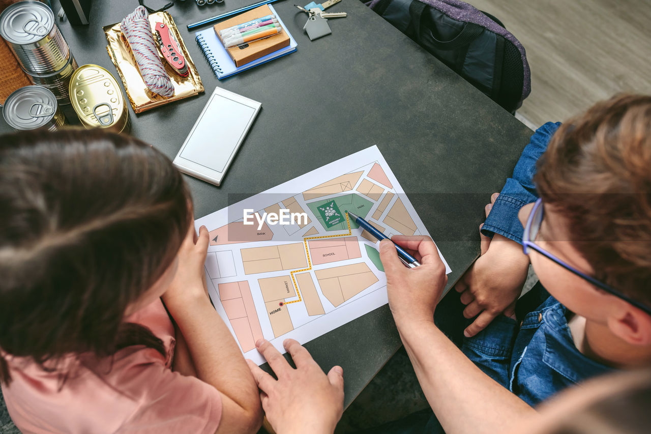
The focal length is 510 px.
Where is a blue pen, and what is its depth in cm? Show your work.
Position in the image: (382, 236)
Endpoints: (348, 211), (418, 266)
Size in the image = √((418 - 348)² + (266 - 211)²) = 89 px
Physical size ≈ 13.1 cm
Depth = focal length × physical size / size in the image = 510 × 13.1 / 89 = 75.1 cm
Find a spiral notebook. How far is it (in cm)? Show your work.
Position in the image: (223, 57)
Endpoints: (204, 54), (296, 45)
Size in the image = √((296 - 204)² + (54 - 45)²) = 92 px
Physical size ≈ 15.3 cm
Depth = focal length × physical size / size in the image = 510 × 15.3 / 92 = 84.8 cm
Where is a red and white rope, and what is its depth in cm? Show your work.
Position in the image: (146, 51)
Endpoints: (130, 13), (163, 95)
Size in the image = √((163 - 130)² + (95 - 13)²) = 88 px
Physical size ≈ 13.7 cm
Depth = focal length × physical size / size in the image = 510 × 13.7 / 88 = 79.4 cm
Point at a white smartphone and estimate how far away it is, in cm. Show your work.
Position in the image: (216, 136)
Endpoints: (192, 174), (241, 96)
Size in the image = √((241 - 192)² + (174 - 96)²) = 92 px
Physical size ≈ 14.3 cm
Depth = focal length × physical size / size in the image = 510 × 14.3 / 92 = 79.3 cm
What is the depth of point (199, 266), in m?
0.698
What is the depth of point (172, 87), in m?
0.791
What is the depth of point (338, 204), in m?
0.773
